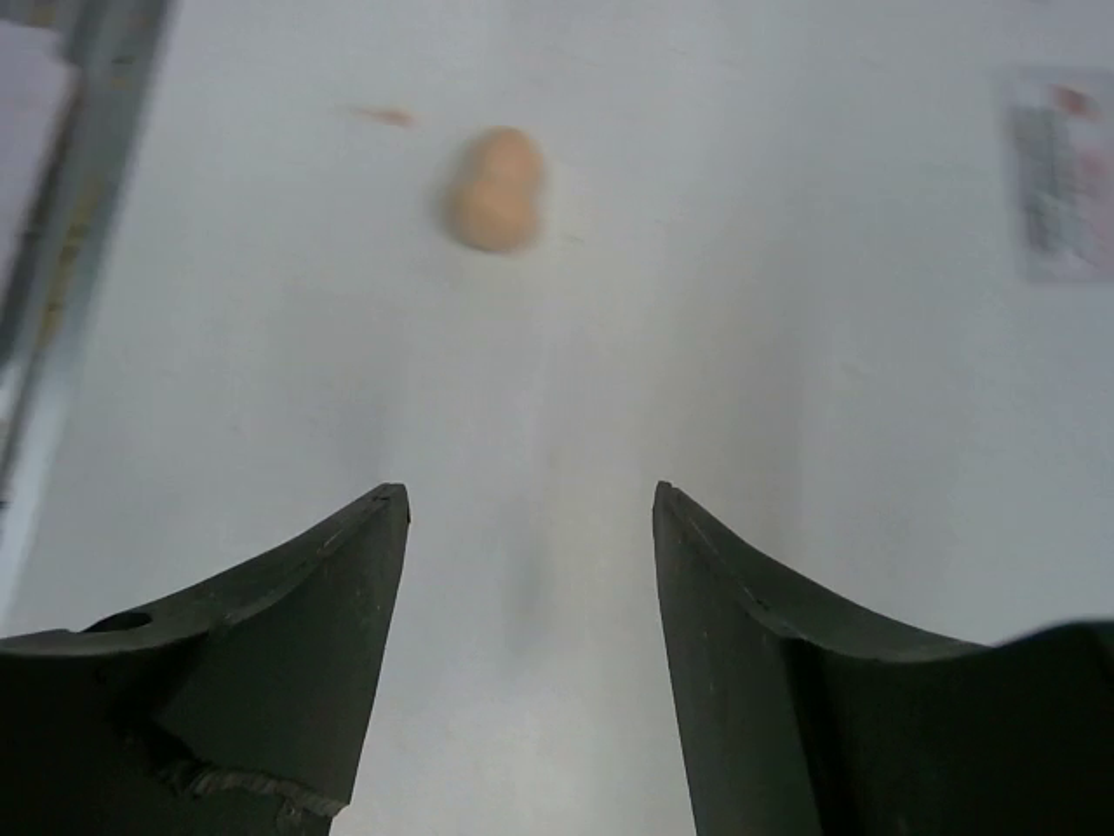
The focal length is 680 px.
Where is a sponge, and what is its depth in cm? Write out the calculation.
Position in the image: (496, 188)
Endpoints: (488, 252), (500, 127)
Size in pixels = √((500 - 488)² + (252 - 127)²) = 126 px
Physical size ≈ 6.5 cm
Depth = focal length · physical size / size in pixels = 680 · 6.5 / 126 = 35.1 cm
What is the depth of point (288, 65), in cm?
33.1
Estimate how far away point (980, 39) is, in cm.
39.4
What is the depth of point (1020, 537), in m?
0.354
